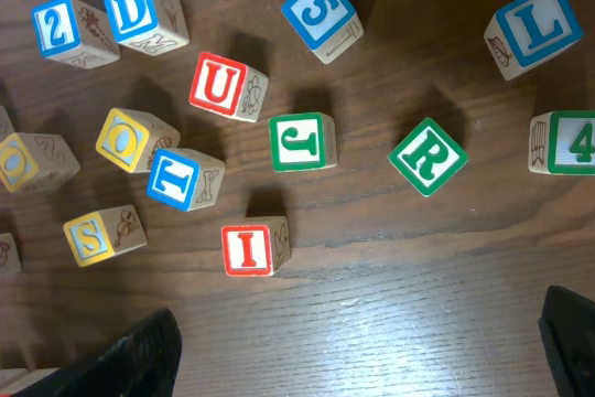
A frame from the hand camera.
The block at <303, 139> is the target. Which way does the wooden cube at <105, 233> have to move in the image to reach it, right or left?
right
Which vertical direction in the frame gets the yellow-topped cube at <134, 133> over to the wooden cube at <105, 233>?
down
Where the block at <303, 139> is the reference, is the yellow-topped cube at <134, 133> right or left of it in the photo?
left
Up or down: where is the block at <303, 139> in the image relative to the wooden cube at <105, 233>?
up
